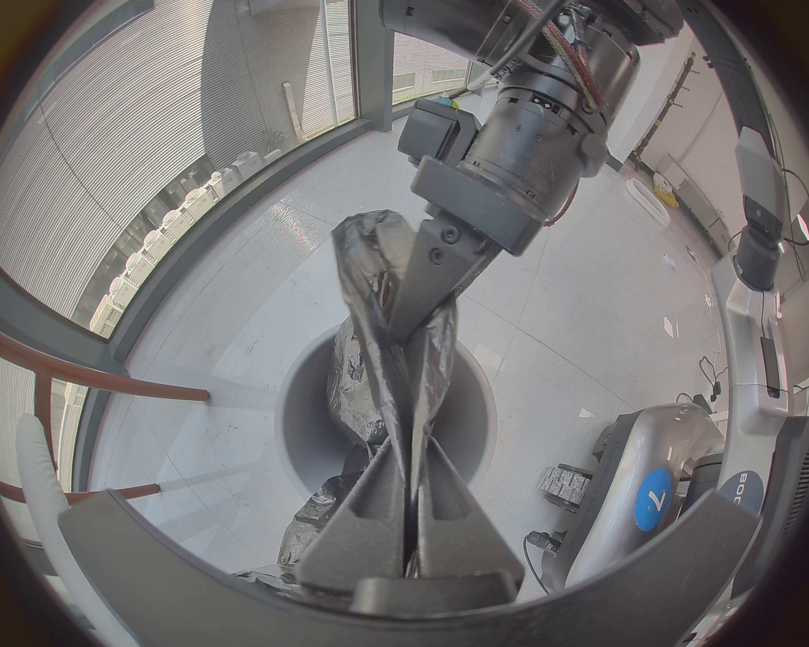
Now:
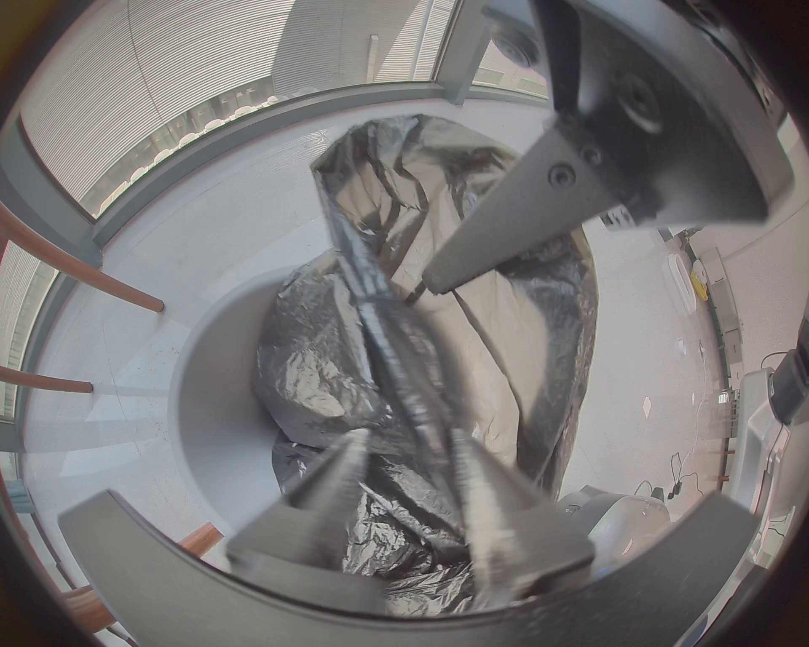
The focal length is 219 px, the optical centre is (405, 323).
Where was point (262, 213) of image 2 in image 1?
[265, 289]
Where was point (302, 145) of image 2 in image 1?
[273, 219]
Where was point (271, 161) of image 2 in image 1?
[253, 242]
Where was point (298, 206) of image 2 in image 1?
[292, 274]
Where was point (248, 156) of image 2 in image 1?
[230, 244]
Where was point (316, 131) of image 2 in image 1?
[278, 202]
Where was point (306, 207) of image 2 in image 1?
[300, 273]
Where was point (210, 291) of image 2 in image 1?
[246, 368]
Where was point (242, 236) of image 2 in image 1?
[255, 314]
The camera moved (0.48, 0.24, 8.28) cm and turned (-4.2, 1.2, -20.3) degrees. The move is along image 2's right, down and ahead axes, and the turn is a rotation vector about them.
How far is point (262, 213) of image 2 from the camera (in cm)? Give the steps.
Same point in image 1: (265, 289)
Lens distortion: too large to triangulate
Estimated depth ≈ 40.9 cm
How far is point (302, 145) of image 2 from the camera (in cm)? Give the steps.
Same point in image 1: (273, 219)
Lens distortion: too large to triangulate
Estimated depth ≈ 48.4 cm
